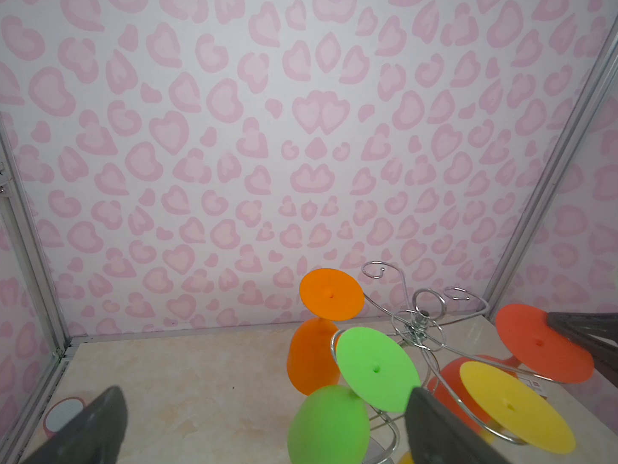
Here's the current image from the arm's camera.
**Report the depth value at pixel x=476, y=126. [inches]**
That's 28.4 in.

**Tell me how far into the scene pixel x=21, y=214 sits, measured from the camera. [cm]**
Roughly 46.2 cm.

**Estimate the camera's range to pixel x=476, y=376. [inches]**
10.7 in, roughly.

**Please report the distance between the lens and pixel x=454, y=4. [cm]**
About 60.4 cm.

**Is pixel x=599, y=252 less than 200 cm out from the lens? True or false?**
true

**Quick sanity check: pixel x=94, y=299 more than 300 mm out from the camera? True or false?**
true

